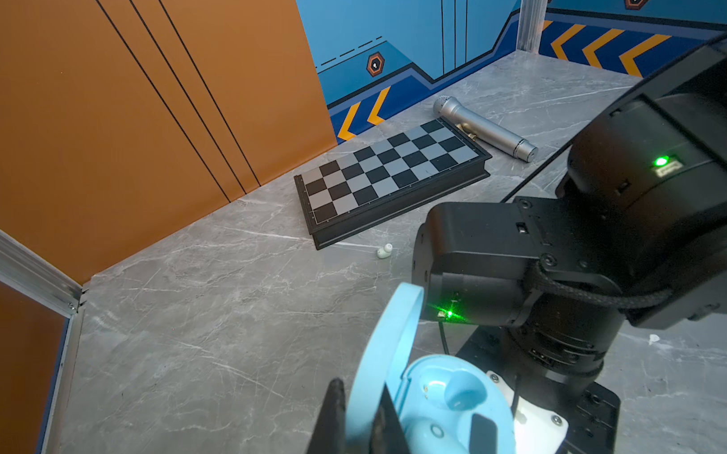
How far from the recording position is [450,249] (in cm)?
15.2

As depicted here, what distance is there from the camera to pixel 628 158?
0.437 feet

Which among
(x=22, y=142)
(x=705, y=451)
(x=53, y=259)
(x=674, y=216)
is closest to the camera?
(x=674, y=216)

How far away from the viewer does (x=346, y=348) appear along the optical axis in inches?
14.72

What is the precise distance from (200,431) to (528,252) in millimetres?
396

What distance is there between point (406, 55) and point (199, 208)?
561 mm

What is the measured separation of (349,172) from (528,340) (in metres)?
0.41

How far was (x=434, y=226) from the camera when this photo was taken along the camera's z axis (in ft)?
0.55

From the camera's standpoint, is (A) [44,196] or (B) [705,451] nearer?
(B) [705,451]

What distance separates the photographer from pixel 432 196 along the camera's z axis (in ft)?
1.65

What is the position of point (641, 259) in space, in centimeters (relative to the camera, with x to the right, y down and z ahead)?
(11.4, 1.3, 12.5)

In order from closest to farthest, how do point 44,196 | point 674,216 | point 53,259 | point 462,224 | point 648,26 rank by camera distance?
point 674,216
point 462,224
point 44,196
point 53,259
point 648,26

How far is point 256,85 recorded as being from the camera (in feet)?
1.84

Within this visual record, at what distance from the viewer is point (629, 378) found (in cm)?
29.7

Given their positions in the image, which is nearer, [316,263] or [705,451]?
[705,451]

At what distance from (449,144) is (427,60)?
1.001ft

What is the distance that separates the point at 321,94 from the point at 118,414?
0.59m

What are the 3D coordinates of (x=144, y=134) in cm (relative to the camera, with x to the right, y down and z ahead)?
(-38.1, -15.0, 51.3)

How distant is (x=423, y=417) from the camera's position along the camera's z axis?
0.10m

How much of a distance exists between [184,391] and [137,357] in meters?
0.11

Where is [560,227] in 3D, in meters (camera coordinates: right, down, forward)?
(0.107, 0.000, 0.165)

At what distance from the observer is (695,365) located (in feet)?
0.96

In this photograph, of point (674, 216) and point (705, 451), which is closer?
point (674, 216)
